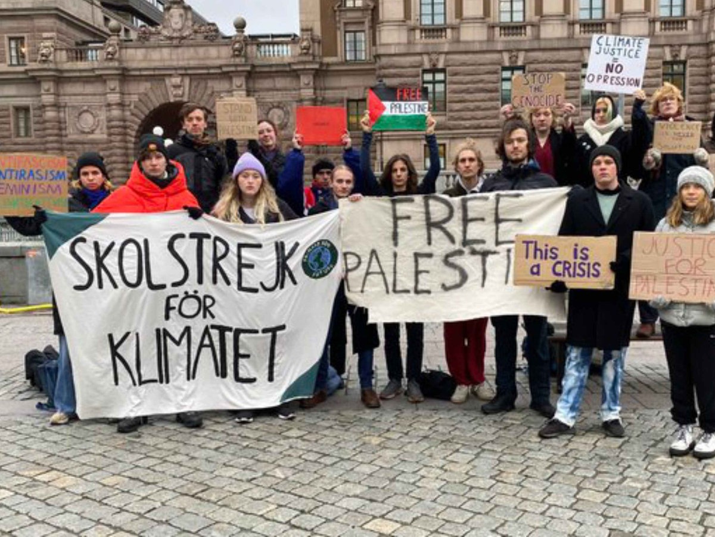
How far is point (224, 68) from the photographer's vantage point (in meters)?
44.4

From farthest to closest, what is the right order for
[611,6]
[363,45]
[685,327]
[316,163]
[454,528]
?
[363,45], [611,6], [316,163], [685,327], [454,528]

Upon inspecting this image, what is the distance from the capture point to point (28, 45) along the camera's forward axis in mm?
49540

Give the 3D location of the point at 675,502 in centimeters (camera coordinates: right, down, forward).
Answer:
(187, 138, 393)

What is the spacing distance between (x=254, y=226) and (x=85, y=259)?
4.44 ft

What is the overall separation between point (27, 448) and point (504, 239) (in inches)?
158

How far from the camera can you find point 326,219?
19.4ft

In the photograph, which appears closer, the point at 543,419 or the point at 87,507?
the point at 87,507

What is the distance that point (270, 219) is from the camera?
5898 mm

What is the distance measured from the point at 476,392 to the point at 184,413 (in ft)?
8.35

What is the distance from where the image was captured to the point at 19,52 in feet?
164

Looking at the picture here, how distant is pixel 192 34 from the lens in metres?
45.8

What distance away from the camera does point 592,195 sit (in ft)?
16.5

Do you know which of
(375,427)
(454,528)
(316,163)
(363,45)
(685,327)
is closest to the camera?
(454,528)

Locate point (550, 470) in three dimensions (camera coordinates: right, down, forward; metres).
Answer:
(1.28, 1.34, 4.48)

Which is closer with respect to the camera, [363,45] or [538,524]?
[538,524]

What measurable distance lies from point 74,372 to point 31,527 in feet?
5.99

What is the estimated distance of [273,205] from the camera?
5.89m

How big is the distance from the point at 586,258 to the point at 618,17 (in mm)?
38381

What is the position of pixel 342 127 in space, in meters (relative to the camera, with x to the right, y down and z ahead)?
(-0.16, -1.48, 7.24)

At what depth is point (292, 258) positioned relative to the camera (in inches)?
230

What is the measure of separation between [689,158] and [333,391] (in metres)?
4.06

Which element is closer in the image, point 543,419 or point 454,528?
point 454,528
